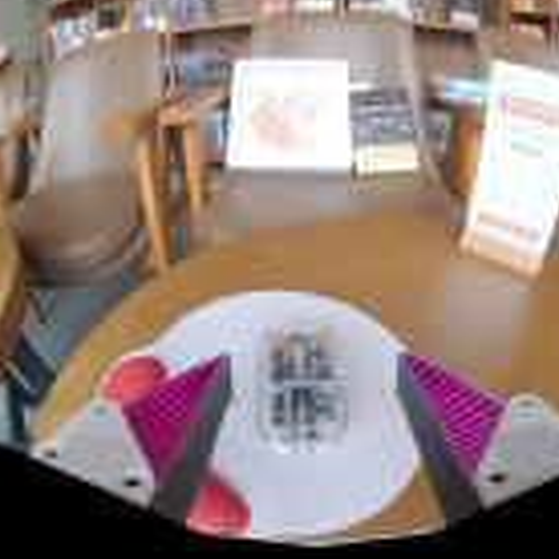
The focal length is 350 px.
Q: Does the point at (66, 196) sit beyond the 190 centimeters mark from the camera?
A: No
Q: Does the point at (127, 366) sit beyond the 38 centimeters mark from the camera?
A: No
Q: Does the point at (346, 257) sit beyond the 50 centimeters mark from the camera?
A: No
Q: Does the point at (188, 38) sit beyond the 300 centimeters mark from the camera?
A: No
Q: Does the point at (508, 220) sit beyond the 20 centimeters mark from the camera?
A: Yes
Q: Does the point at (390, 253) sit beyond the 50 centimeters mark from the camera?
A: No
